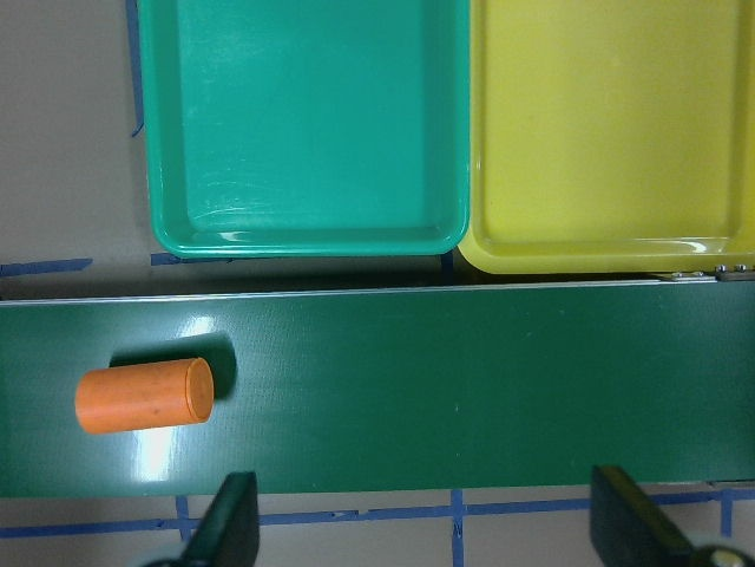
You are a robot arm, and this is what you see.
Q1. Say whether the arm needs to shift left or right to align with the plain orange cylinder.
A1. left

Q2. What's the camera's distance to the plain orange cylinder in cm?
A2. 37.7

